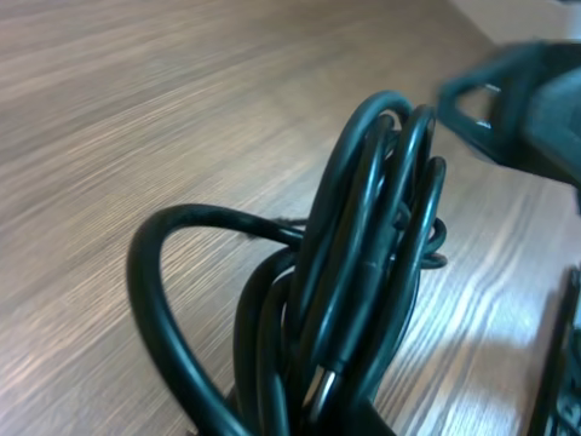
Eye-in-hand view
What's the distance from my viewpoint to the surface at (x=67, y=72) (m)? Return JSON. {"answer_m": 0.369}
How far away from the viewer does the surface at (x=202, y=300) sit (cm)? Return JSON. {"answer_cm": 32.1}
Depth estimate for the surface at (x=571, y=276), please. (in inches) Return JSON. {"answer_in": 20.9}
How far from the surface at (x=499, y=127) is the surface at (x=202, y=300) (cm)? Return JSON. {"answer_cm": 24.5}
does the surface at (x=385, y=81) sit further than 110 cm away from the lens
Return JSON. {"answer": false}
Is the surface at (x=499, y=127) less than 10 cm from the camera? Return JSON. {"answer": false}
